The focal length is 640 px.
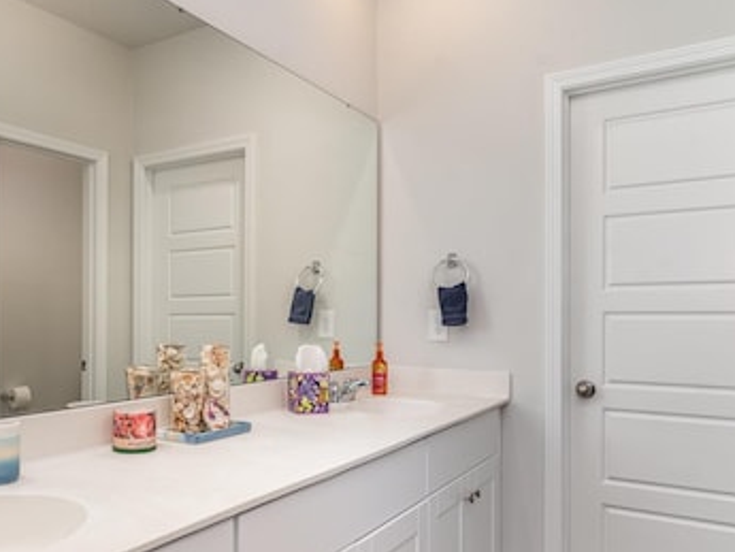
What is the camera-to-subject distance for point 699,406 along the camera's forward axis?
7.95 feet

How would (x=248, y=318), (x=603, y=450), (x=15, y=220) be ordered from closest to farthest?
(x=15, y=220), (x=248, y=318), (x=603, y=450)

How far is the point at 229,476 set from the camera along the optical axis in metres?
1.26

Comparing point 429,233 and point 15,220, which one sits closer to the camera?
point 15,220

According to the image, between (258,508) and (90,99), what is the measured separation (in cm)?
110

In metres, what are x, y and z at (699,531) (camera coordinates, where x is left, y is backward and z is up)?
(-1.11, -2.40, -0.89)

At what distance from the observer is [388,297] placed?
282cm

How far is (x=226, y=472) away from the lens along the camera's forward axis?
1297mm

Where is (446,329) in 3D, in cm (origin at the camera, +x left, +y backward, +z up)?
(-30, -271, -22)

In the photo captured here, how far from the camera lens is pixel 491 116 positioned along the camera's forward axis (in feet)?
8.85

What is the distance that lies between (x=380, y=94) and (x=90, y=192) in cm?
166

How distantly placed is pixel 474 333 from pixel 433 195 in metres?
0.59

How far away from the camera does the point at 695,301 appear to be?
2441mm

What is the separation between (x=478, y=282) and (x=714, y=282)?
762mm

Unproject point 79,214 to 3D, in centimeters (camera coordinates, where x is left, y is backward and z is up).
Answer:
(73, -152, 16)

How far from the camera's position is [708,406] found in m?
2.41

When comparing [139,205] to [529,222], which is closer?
[139,205]

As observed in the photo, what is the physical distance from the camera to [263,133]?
7.20 ft

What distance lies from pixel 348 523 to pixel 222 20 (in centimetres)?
152

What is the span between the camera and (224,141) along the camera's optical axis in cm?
200

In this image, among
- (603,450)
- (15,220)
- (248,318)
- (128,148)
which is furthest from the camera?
(603,450)

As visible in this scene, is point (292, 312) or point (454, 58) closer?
point (292, 312)

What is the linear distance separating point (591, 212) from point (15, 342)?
6.80 ft
